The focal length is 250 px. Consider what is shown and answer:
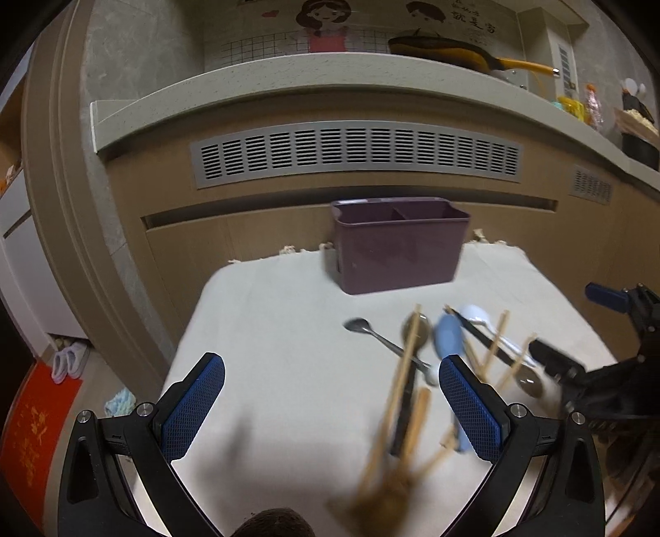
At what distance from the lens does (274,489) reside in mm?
143

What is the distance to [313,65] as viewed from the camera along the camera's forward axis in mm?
253

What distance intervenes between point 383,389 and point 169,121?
0.47 m

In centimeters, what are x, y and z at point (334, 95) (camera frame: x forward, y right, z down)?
(29.9, 0.4, -26.6)

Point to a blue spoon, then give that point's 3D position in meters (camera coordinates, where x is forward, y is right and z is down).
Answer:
(448, 338), at (0.251, 0.127, 0.064)

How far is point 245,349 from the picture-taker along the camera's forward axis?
26.9 cm

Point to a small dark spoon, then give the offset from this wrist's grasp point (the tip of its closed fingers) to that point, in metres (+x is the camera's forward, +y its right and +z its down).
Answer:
[371,332], offset (0.153, 0.046, 0.026)

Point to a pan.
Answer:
[453,49]

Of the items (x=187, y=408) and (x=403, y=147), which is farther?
(x=403, y=147)

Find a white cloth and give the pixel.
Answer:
(281, 330)

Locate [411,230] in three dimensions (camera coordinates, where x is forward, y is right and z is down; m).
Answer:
(0.302, 0.099, -0.060)

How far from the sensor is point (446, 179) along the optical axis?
37.5 cm

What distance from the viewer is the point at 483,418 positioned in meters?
0.07

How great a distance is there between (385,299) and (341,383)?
0.14 m

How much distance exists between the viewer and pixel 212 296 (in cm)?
35.2

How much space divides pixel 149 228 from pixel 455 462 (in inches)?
22.41

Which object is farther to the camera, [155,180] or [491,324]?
[155,180]

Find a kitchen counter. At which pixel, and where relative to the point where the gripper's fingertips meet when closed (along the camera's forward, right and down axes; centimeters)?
(331, 78), offset (13.5, -0.1, -30.5)

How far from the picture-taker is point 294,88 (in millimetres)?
274

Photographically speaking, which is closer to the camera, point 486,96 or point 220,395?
point 220,395

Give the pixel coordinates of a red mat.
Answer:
(25, 430)

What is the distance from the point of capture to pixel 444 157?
355mm

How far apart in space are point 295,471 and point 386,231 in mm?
269
